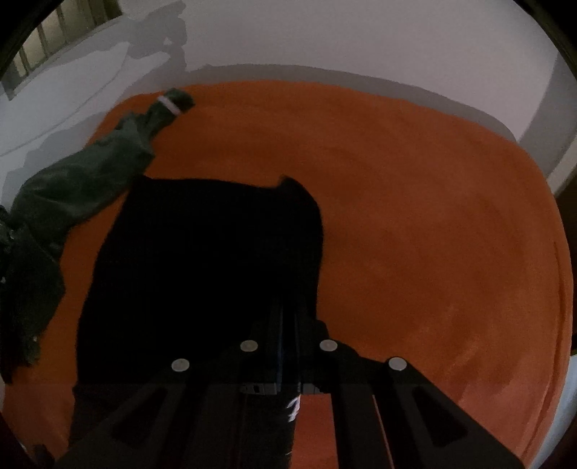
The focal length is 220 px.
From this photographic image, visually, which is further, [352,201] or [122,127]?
[122,127]

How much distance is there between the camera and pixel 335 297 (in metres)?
0.202

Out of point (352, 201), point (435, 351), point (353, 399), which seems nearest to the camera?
point (353, 399)

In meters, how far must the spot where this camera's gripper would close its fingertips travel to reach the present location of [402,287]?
0.131

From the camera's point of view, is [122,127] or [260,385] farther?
[122,127]

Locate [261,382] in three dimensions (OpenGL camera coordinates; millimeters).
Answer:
(-9, -50, -68)

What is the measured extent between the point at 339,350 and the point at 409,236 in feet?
0.600

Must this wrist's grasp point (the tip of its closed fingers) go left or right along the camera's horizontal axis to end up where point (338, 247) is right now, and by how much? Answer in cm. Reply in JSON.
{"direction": "right", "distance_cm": 5.0}

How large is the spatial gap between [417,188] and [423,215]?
3.8 centimetres

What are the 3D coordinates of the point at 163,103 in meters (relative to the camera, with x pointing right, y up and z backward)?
(-0.265, 0.297, -0.351)

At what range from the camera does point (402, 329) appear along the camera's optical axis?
180 millimetres

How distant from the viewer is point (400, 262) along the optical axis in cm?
20.8

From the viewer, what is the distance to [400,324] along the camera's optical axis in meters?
0.183

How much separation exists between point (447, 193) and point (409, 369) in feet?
0.840

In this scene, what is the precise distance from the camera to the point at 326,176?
0.260m

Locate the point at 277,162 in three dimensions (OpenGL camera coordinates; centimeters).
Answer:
(-1.4, 10.5, -27.8)

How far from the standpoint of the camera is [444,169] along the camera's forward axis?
24.3 centimetres

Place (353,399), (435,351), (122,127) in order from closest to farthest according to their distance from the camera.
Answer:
(353,399)
(435,351)
(122,127)

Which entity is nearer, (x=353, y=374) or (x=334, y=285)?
(x=353, y=374)

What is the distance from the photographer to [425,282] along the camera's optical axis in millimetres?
195

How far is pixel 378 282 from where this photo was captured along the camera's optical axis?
0.203 metres

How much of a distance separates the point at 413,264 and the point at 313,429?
7.54 inches

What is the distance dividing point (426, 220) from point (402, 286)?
8.5 cm

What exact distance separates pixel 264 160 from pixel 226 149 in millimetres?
71

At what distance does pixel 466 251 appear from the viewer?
0.198 m

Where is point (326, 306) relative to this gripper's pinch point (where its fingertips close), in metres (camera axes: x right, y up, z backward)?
(0.035, -0.023, -0.070)

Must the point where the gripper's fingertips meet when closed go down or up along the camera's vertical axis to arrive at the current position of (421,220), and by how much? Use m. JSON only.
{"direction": "up", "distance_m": 0.062}
